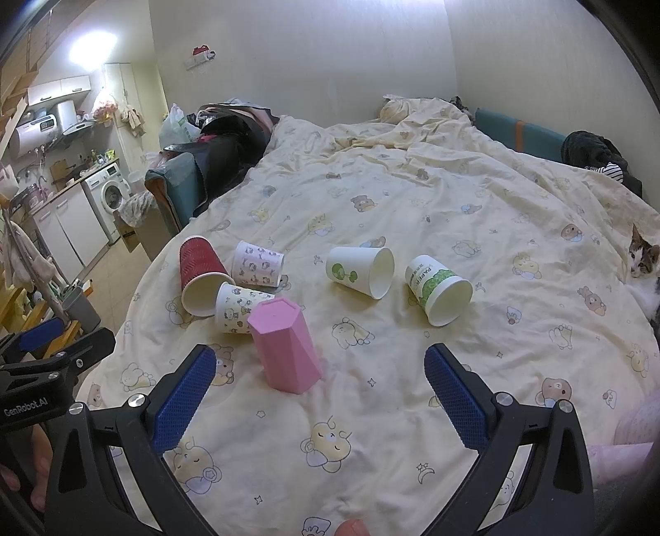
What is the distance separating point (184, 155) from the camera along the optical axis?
634 millimetres

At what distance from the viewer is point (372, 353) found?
28.9 centimetres

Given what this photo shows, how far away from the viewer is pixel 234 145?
0.97 meters

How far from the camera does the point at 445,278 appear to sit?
11.11 inches

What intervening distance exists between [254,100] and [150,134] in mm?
2127

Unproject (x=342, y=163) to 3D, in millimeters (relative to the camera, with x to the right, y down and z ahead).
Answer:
(86, -406, 869)

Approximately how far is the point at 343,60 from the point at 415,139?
2.683 ft

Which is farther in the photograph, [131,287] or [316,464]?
[131,287]

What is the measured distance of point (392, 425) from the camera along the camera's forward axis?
0.21 metres

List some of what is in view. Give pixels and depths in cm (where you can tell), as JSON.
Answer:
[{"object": "cat", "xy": [642, 258]}, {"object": "paper cup", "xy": [361, 270], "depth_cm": 32.5}, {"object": "red ribbed cup", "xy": [200, 274], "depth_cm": 32.6}, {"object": "green band", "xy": [437, 289]}, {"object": "pink hexagonal cup", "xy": [285, 344], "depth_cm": 22.6}]

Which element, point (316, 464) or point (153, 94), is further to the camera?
point (153, 94)

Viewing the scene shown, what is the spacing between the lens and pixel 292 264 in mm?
445

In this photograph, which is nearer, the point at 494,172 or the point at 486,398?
the point at 486,398

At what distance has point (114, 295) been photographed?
134.8cm

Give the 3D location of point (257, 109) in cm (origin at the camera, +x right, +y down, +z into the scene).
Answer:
(-34.1, -89.6, 114.7)

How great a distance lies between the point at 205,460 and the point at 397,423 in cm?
19.9

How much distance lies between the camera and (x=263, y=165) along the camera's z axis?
2.902 ft

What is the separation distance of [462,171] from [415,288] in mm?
586
